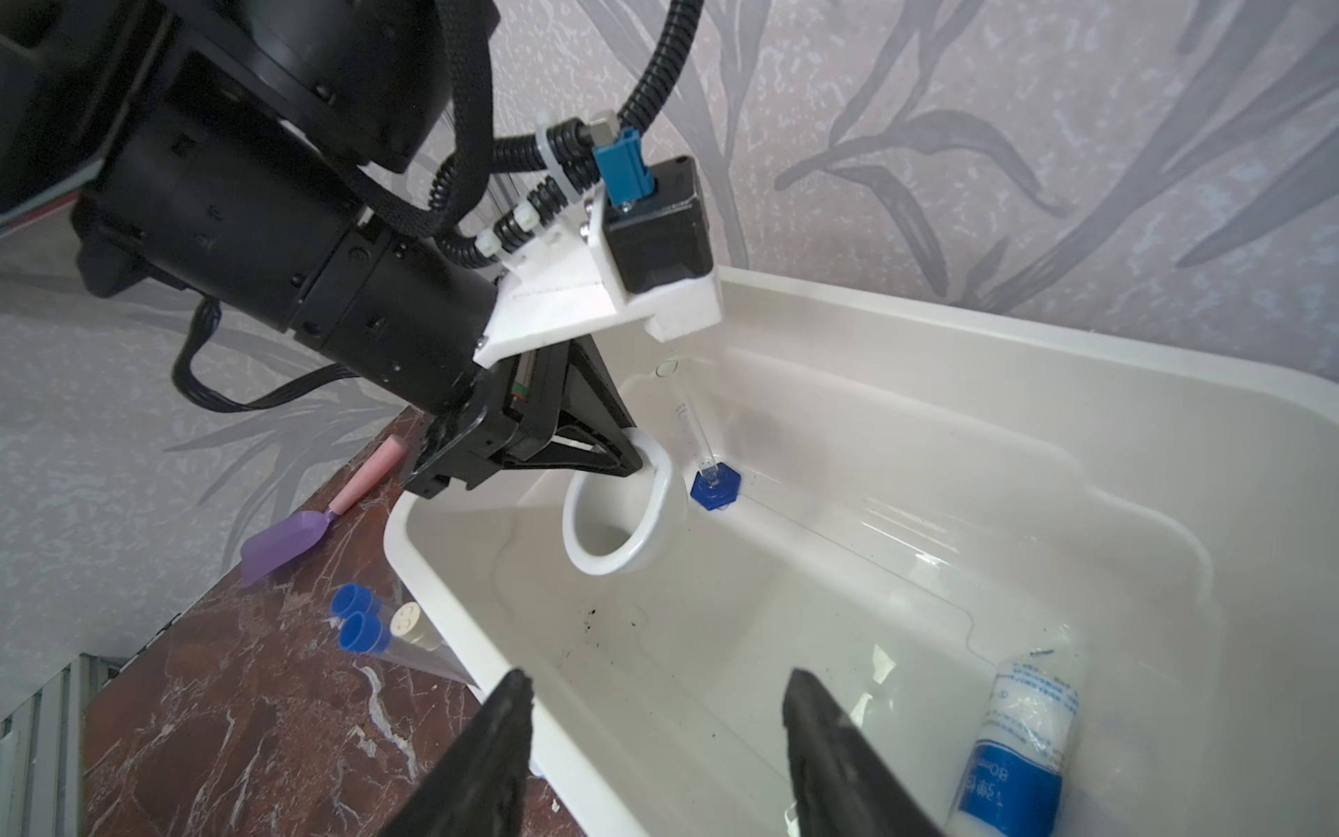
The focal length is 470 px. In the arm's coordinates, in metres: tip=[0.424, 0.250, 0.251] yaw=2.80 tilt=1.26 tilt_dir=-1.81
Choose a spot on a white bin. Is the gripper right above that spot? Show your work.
White bin: at (1011, 486)
Going straight down, the gripper lands at: (784, 830)
Gap right in the picture: about 0.148 m
Gap up in the picture: about 0.114 m
Picture right, in the arm's axes = (cos(yaw), sin(yaw)) = (cos(2.80), sin(2.80)) = (-0.942, 0.335)
Picture up, in the arm's axes = (-sin(yaw), cos(yaw)) = (-0.335, -0.942)
Move = gap right * picture right + gap up * picture up = 0.148 * (-0.942, 0.335) + 0.114 * (-0.335, -0.942) = (-0.178, -0.058) m
Target = tip + move = (0.424, 0.250) + (-0.178, -0.058) = (0.246, 0.192) m
Distance to move = sqrt((-0.178)^2 + (-0.058)^2) = 0.187 m
Lined up (within 0.02 m)? 0.187 >= 0.02, so no
